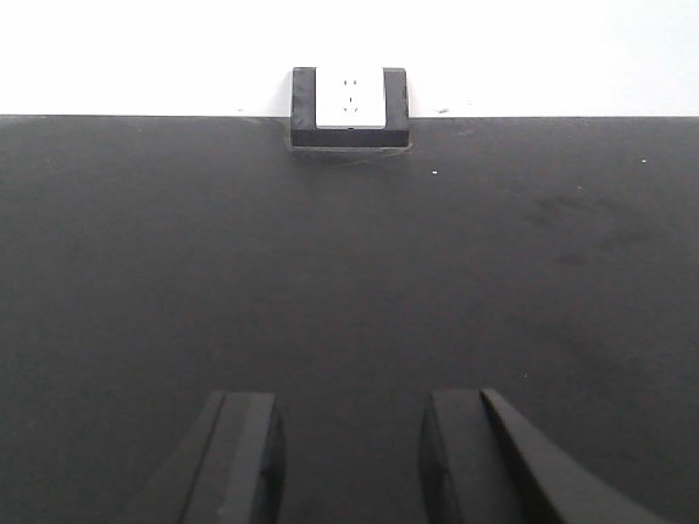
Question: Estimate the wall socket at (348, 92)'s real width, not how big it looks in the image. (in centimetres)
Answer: That'd be about 8.5 cm.

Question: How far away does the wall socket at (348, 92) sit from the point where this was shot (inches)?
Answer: Somewhere near 29.1 in.

